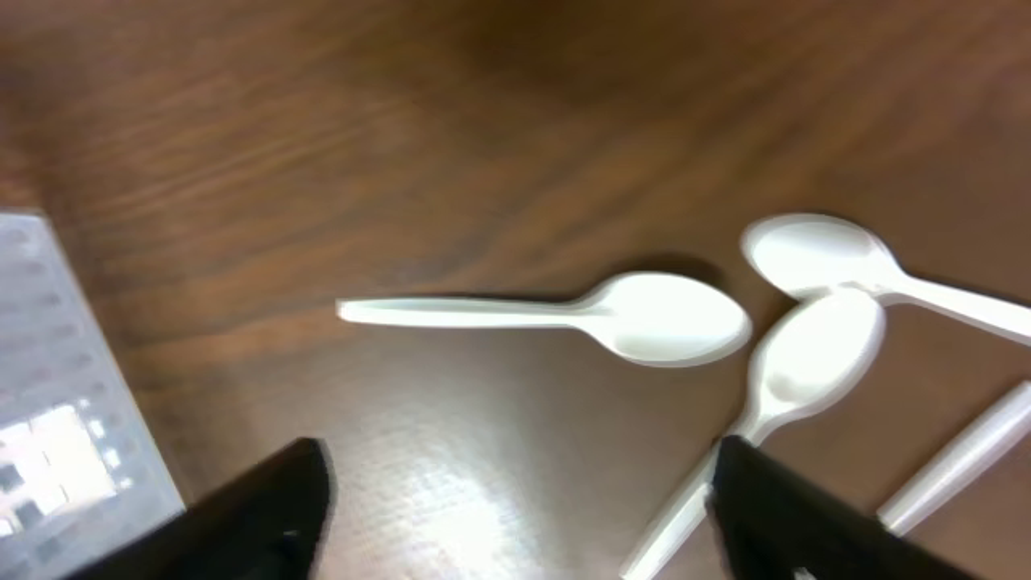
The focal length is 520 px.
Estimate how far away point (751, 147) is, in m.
0.219
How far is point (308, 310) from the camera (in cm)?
22.8
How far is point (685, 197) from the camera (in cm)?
22.2
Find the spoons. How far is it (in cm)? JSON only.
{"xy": [669, 316], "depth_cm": 22.7}
